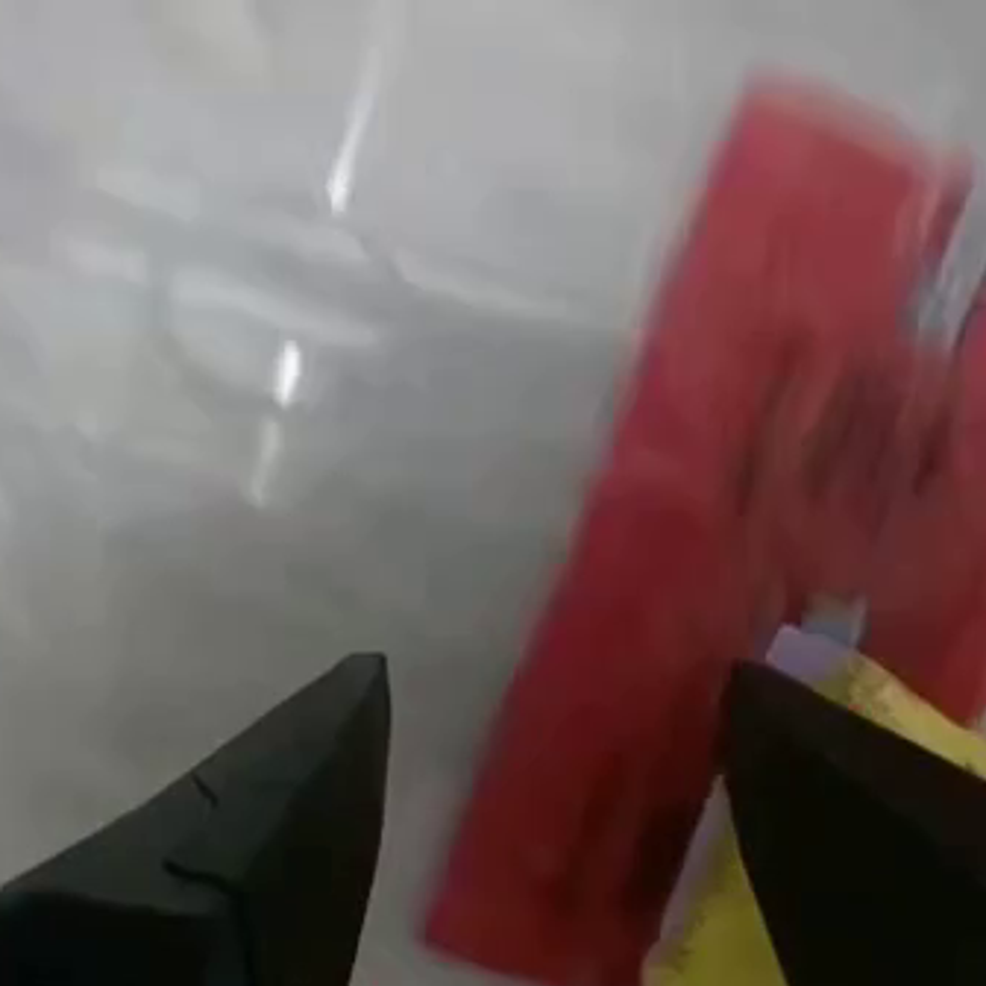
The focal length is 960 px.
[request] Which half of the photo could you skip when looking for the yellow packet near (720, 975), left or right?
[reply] Left
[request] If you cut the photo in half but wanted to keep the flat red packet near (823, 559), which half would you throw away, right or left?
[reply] Left
